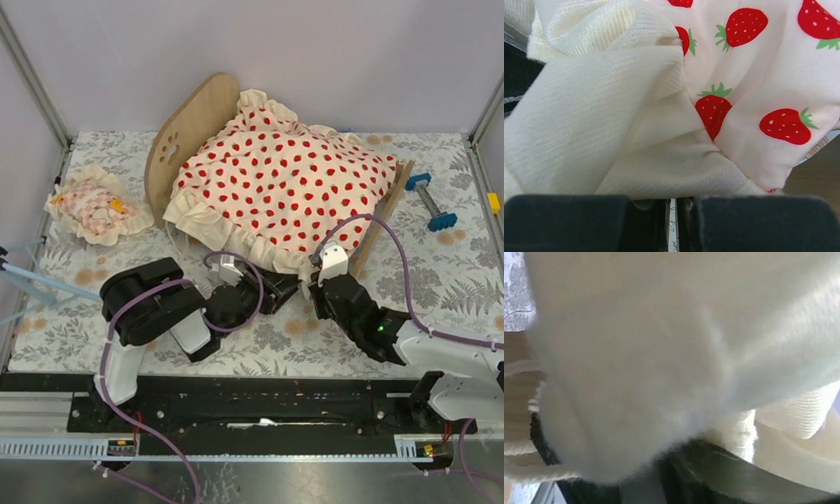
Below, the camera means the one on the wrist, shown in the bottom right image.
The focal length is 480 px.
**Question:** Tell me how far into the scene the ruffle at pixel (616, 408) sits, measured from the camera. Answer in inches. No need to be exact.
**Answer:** 3 in

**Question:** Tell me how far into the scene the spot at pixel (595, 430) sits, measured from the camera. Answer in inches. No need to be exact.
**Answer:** 3 in

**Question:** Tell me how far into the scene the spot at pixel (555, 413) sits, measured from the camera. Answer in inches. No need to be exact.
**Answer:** 3 in

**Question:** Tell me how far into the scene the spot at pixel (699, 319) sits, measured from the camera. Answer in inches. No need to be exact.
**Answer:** 3 in

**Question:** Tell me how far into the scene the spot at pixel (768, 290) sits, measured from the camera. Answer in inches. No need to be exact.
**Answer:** 3 in

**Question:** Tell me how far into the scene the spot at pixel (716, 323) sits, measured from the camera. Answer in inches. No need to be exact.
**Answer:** 3 in

